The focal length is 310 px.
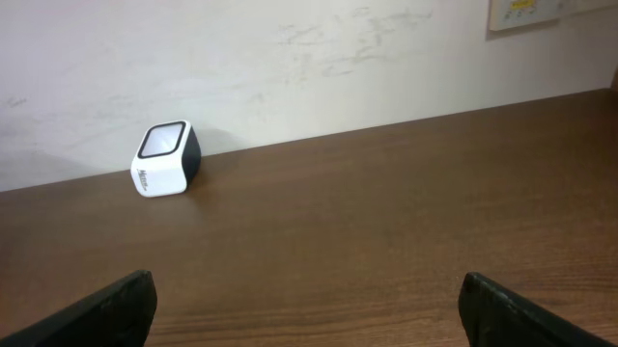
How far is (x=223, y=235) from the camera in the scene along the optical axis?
15.91 inches

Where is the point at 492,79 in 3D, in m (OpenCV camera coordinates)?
(0.342, -0.170, 0.569)

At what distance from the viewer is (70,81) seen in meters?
0.567

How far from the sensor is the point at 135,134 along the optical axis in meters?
0.621

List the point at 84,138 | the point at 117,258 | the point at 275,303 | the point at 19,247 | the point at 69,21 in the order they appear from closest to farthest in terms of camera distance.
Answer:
the point at 275,303 < the point at 117,258 < the point at 19,247 < the point at 69,21 < the point at 84,138

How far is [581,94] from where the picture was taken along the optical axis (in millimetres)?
575

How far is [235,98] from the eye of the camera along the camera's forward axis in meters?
0.586

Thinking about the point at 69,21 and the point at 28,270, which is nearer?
the point at 28,270

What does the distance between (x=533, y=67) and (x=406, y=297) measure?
0.520 meters

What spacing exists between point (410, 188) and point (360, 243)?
0.122 meters

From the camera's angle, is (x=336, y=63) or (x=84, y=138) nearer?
(x=336, y=63)

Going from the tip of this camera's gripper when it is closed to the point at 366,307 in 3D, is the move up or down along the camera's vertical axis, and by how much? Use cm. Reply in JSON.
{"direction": "down", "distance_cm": 8.6}

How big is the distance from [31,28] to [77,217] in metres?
0.329

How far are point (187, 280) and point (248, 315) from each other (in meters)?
0.095

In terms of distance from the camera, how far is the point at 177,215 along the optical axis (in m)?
0.466

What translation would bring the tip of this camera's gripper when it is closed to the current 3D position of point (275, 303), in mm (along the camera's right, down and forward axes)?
(-29, 91, 204)

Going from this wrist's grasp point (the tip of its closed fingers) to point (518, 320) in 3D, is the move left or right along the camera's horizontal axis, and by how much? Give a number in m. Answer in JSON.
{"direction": "right", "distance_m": 0.048}

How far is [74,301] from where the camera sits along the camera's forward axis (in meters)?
0.348

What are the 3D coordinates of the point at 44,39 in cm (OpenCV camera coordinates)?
(-44.8, -22.9, 53.2)

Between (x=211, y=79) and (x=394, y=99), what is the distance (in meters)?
0.339

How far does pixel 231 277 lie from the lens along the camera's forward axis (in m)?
0.339

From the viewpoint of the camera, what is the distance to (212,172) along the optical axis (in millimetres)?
572

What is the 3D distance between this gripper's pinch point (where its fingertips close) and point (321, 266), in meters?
0.243

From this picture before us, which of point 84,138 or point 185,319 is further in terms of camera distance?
point 84,138

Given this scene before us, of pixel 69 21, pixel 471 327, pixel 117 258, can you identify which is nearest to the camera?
pixel 471 327

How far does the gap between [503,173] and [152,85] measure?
589 millimetres

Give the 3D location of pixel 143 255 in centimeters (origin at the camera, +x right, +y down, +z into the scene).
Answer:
(-20.7, 10.7, 39.7)
